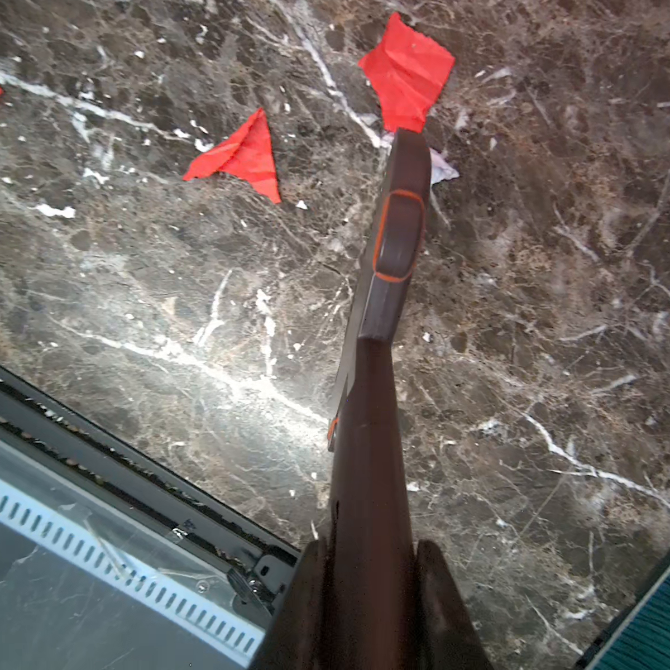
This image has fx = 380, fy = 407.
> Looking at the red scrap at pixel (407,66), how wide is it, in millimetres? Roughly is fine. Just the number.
61
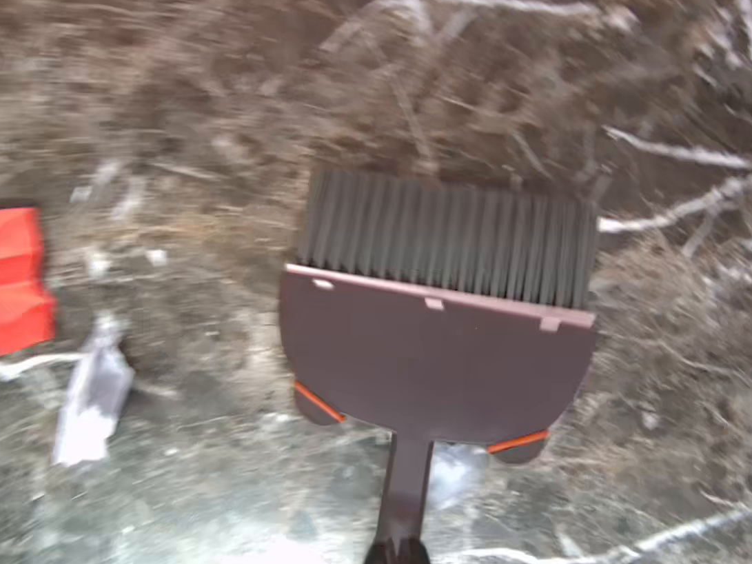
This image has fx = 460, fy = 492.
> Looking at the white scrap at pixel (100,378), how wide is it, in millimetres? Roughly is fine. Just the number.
28
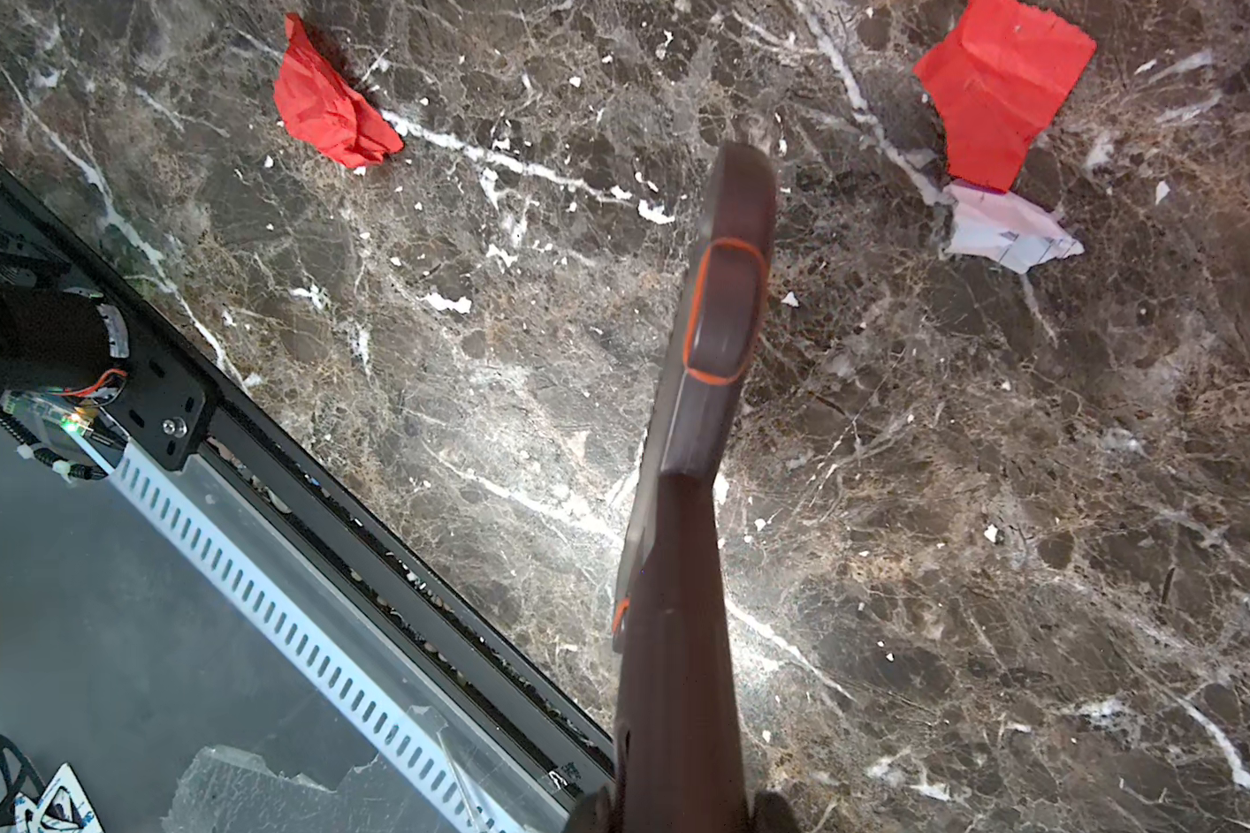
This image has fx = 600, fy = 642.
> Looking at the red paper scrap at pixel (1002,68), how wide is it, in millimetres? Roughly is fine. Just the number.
61
